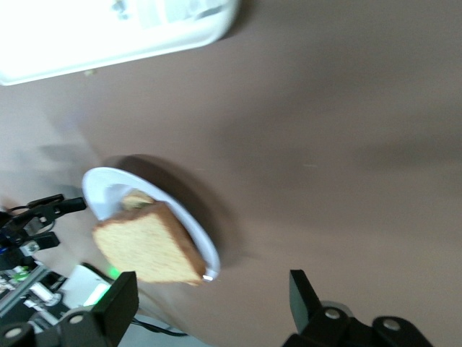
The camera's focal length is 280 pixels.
Vertical fingertip aim correction toward the plate seen at (105, 184) (wrist cam): up
the plate seen at (105, 184) lateral offset from jaws (metres; count right as positive): -0.159
fingertips → the bread slice seen at (145, 240) (metres): 0.207
forward gap from the gripper tips along the gripper's pointing direction to the plate seen at (105, 184) (metres): 0.216
